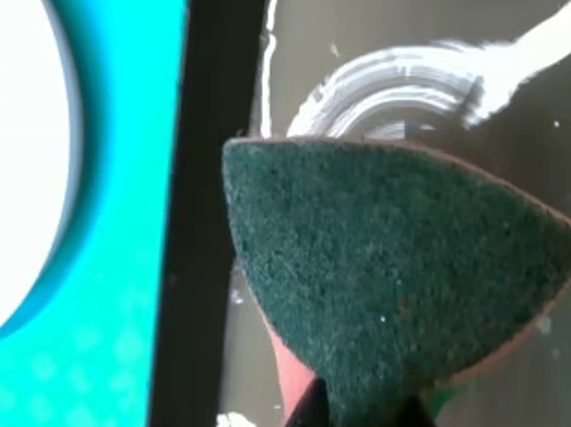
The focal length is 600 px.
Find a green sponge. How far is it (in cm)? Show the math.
Location: (411, 261)
Endpoints: (315, 138), (480, 361)
Span in the image = sqrt((480 - 315)^2 + (361 - 138)^2) = 277 px
Physical span ≈ 4.2 cm
Depth = focal length * physical span / span in the image = 600 * 4.2 / 277 = 9.1 cm
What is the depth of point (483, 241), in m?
0.09
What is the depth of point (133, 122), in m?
0.21
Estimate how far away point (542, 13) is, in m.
0.17
